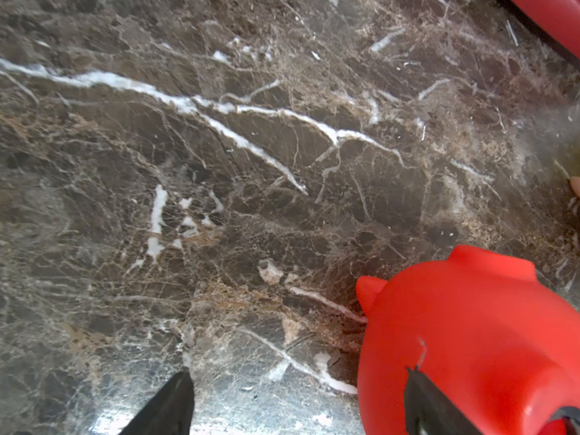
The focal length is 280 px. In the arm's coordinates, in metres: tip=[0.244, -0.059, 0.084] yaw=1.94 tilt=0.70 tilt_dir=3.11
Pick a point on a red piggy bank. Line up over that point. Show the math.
Red piggy bank: pixel (464, 318)
Spot straight below the gripper: (256, 342)
Offset right in the picture ≈ 0.067 m
Offset up in the picture ≈ 0.020 m
Picture right, in the arm's axes = (cos(yaw), sin(yaw)) = (cos(1.94), sin(1.94)) = (-0.361, 0.933)
Picture up, in the arm's axes = (-sin(yaw), cos(yaw)) = (-0.933, -0.361)
Move = offset right × picture right + offset up × picture up = 0.067 × (-0.361, 0.933) + 0.020 × (-0.933, -0.361) = (-0.043, 0.055) m
Target = tip + move = (0.244, -0.059) + (-0.043, 0.055) = (0.201, -0.004) m
Length of the move = √((-0.043)² + 0.055²) = 0.070 m
Lined up before the move (within 0.02 m)? 0.070 ≥ 0.02, so no
